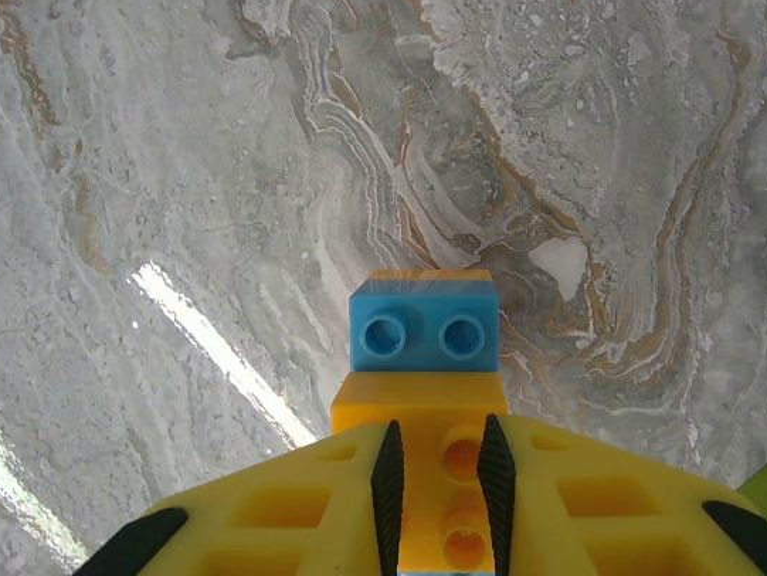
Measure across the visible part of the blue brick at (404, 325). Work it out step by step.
True span ≈ 3.1 cm
Endpoints: (350, 325), (498, 325)
Apparent span = 498 − 350 = 148 px
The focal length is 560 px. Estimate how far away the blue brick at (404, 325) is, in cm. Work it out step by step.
Distance from the camera = focal length × true span ÷ apparent span = 560 × 3.1 ÷ 148 = 11.7 cm
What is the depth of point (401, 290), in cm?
12.5
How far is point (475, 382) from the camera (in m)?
0.113
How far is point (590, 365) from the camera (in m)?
0.194
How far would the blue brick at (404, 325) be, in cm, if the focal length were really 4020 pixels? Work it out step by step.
Distance from the camera = focal length × true span ÷ apparent span = 4020 × 3.1 ÷ 148 = 84.2 cm
